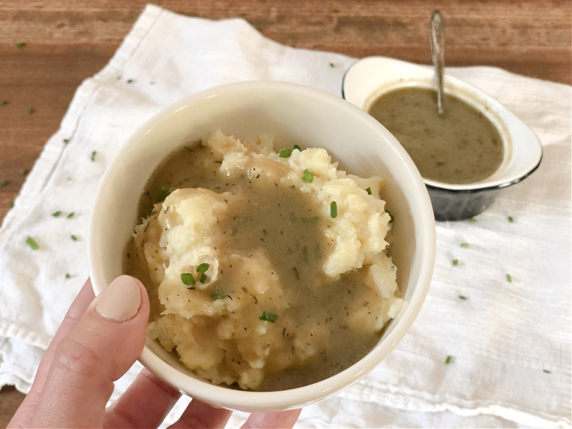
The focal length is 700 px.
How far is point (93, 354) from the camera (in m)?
0.23
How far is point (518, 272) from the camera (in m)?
0.37
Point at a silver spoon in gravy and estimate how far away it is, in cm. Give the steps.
Location: (438, 53)
Opposite edges: (435, 10), (440, 114)
Size in pixels = sqrt((440 - 435)^2 + (114 - 10)^2) = 104 px
Actual size ≈ 6.3 cm
Depth = focal length * actual size / size in pixels = 700 * 6.3 / 104 = 42.4 cm
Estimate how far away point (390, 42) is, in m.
0.47
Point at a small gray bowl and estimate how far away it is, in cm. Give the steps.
Location: (505, 122)
Opposite edges: (359, 60), (514, 184)
Size in pixels = sqrt((514 - 359)^2 + (184 - 60)^2) = 198 px
Actual size ≈ 11.4 cm
Depth = focal length * actual size / size in pixels = 700 * 11.4 / 198 = 40.3 cm
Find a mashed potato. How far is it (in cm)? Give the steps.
Location: (262, 282)
Opposite edges: (152, 282), (385, 250)
Size in pixels = sqrt((385 - 152)^2 + (282 - 250)^2) = 235 px
Actual size ≈ 8.5 cm
Depth = focal length * actual size / size in pixels = 700 * 8.5 / 235 = 25.3 cm
